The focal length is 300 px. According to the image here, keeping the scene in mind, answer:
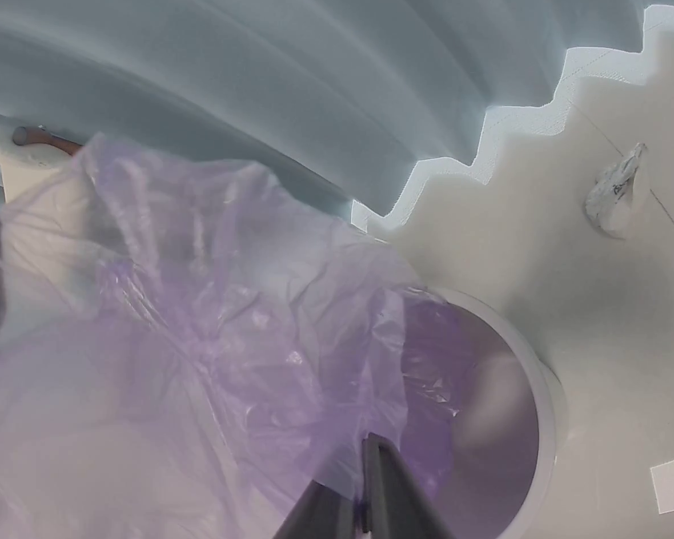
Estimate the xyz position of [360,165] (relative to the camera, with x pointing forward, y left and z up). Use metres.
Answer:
(0.564, -0.044, 0.204)

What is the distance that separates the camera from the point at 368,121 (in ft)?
1.757

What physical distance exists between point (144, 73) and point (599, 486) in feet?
2.632

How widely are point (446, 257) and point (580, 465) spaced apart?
0.386 metres

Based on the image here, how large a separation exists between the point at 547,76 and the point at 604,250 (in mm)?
292

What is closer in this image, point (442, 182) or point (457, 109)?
point (457, 109)

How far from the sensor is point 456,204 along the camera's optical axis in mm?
529

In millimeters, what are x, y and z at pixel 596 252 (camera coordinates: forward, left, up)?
(308, -347, 31)

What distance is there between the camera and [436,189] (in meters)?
0.580

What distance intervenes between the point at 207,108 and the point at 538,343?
0.588 metres

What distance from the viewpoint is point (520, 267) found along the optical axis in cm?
39.3

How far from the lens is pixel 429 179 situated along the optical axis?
23.85 inches

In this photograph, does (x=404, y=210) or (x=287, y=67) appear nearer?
(x=287, y=67)

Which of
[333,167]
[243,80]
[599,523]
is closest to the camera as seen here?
[599,523]

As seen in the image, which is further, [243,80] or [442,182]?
[442,182]

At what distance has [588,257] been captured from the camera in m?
0.316

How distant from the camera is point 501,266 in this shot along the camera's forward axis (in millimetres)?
419

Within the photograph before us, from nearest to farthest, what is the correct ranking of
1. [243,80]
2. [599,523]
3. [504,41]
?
[599,523] < [504,41] < [243,80]

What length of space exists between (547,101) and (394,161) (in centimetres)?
31.4

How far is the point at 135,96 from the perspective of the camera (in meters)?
0.447

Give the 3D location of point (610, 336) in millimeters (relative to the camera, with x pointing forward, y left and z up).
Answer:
(264, -336, -76)

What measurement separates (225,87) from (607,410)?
0.683 metres

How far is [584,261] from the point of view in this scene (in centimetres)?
31.8
